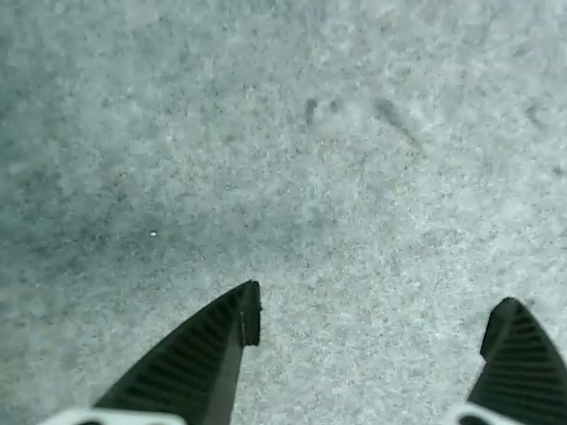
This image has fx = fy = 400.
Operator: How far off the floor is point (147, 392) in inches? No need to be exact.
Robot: 4
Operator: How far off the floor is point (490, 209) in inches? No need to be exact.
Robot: 0
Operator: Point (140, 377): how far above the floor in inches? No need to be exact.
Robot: 3
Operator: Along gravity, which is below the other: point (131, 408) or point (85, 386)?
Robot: point (85, 386)
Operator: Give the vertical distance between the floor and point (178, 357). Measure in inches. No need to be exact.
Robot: 3
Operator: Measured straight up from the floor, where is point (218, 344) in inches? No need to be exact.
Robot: 3
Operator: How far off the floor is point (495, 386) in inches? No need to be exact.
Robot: 4
